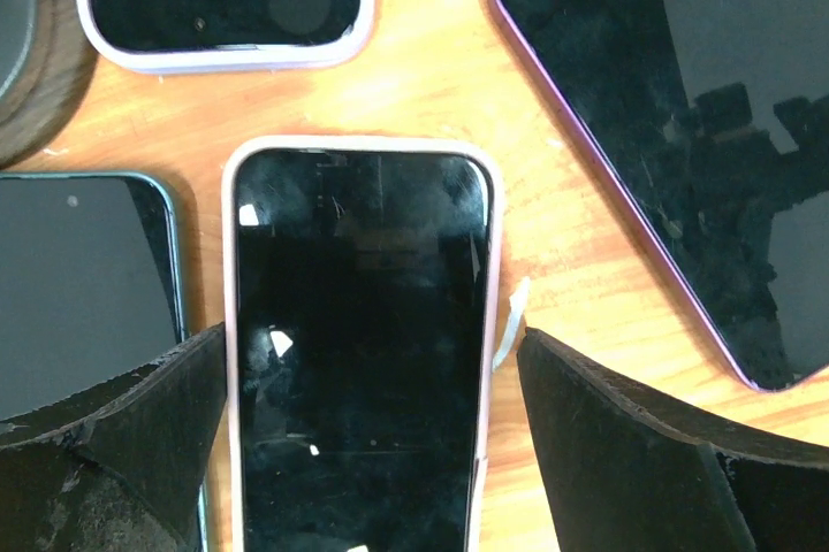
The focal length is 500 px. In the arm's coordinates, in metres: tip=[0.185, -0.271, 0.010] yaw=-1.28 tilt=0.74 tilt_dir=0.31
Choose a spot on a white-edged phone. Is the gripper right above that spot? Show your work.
White-edged phone: at (185, 35)
Where the gripper would land: (375, 339)
Offset right in the picture ≈ -0.048 m
Offset up in the picture ≈ 0.082 m
Picture right, in the arm's axes = (cos(yaw), sin(yaw)) = (cos(-1.28), sin(-1.28)) = (0.287, -0.958)
Picture up, in the arm's axes = (-sin(yaw), cos(yaw)) = (0.958, 0.287)
Move = offset right * picture right + offset up * picture up = -0.048 * (0.287, -0.958) + 0.082 * (0.958, 0.287) = (0.065, 0.070) m
New position = tip + move = (0.185, -0.271) + (0.065, 0.070) = (0.250, -0.201) m
Distance to move = sqrt(0.065^2 + 0.070^2) = 0.096 m
Lined up (within 0.02 m)? 0.096 >= 0.02, so no
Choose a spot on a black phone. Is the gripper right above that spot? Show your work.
Black phone: at (56, 252)
Where the gripper would land: (375, 339)
Offset right in the picture ≈ -0.090 m
Offset up in the picture ≈ 0.026 m
Picture right, in the arm's axes = (cos(yaw), sin(yaw)) = (cos(-1.28), sin(-1.28)) = (0.287, -0.958)
Picture up, in the arm's axes = (-sin(yaw), cos(yaw)) = (0.958, 0.287)
Move = offset right * picture right + offset up * picture up = -0.090 * (0.287, -0.958) + 0.026 * (0.958, 0.287) = (-0.001, 0.094) m
New position = tip + move = (0.185, -0.271) + (-0.001, 0.094) = (0.184, -0.177) m
Distance to move = sqrt((-0.001)^2 + 0.094^2) = 0.094 m
Lined up (within 0.02 m)? 0.094 >= 0.02, so no
